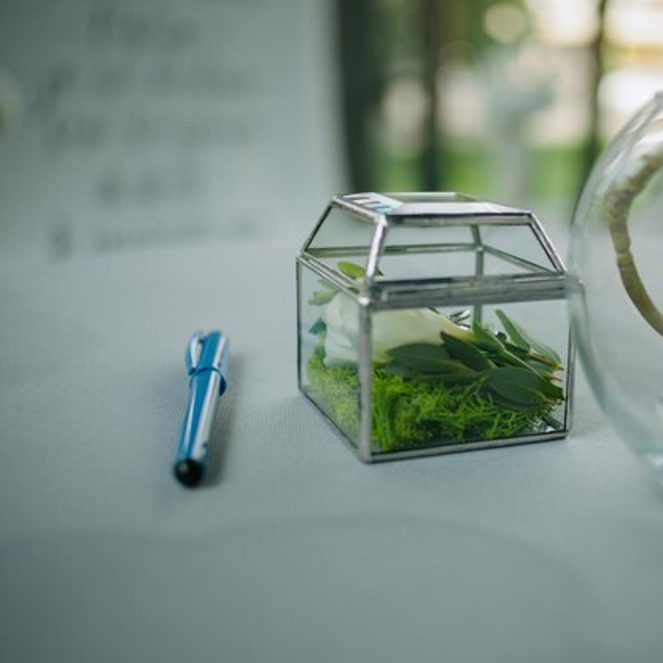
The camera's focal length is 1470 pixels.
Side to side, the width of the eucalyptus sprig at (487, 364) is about 37 millimeters.
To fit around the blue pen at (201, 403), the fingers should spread 13 millimeters.
